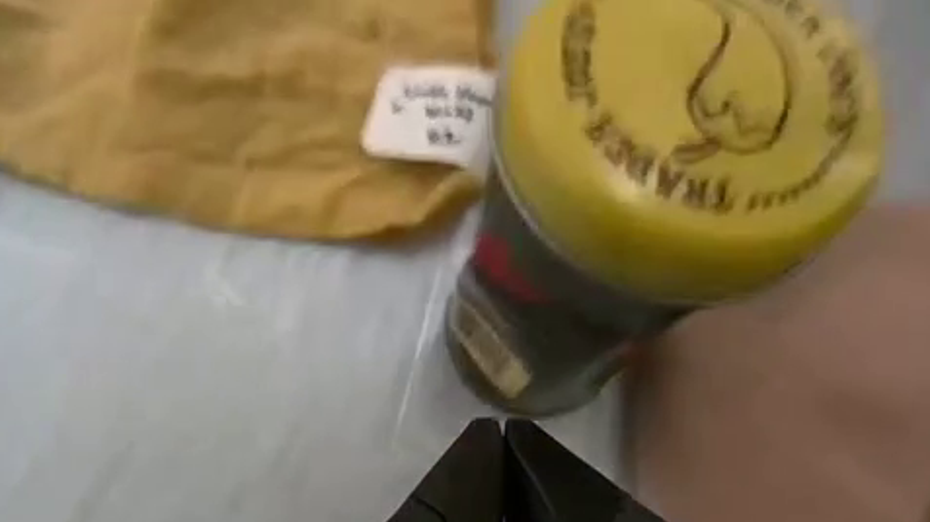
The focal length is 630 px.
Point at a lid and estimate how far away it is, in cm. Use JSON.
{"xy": [689, 121], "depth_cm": 7.4}
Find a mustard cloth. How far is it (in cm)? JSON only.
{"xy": [168, 98], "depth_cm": 17.8}
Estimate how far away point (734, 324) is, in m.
0.17
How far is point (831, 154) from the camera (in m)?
0.07
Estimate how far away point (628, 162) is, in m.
0.07
